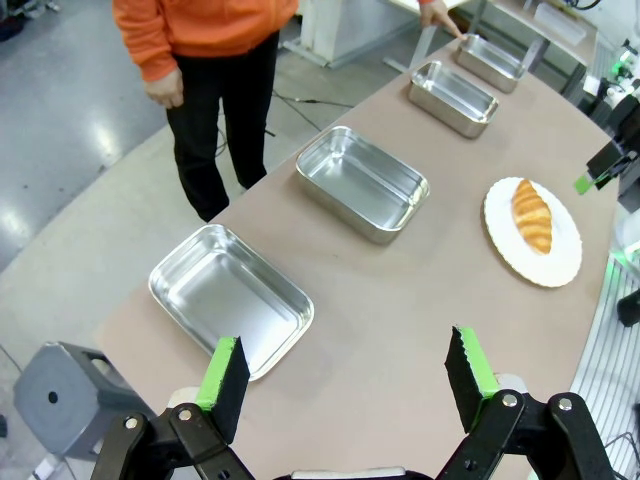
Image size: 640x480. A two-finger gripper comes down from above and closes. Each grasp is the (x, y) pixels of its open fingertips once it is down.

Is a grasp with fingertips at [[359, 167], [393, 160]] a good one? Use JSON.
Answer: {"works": true}

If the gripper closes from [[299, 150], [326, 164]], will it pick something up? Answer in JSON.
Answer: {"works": true}

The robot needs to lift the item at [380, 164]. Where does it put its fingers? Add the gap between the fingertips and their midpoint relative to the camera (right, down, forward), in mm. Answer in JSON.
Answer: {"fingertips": [[396, 204], [425, 222]], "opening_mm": 53, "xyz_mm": [140, -49, 543]}

